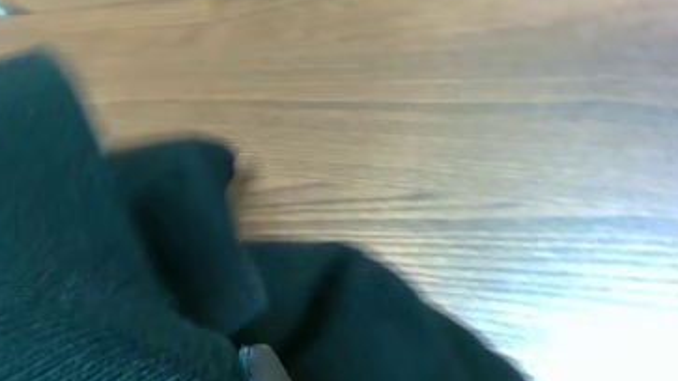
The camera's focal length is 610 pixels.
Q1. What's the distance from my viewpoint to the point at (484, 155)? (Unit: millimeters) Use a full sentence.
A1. The range from the camera to the point at (484, 155) is 560 mm.

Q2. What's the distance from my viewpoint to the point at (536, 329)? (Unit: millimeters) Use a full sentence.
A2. The range from the camera to the point at (536, 329) is 485 mm.

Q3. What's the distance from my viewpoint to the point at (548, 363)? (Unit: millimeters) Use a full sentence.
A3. The range from the camera to the point at (548, 363) is 472 mm.

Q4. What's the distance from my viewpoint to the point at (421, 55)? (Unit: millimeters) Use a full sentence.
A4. The range from the camera to the point at (421, 55) is 630 mm.

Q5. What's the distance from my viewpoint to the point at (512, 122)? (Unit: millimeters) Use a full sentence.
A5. The range from the camera to the point at (512, 122) is 564 mm.

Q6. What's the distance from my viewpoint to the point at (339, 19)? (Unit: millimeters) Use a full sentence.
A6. The range from the camera to the point at (339, 19) is 690 mm.

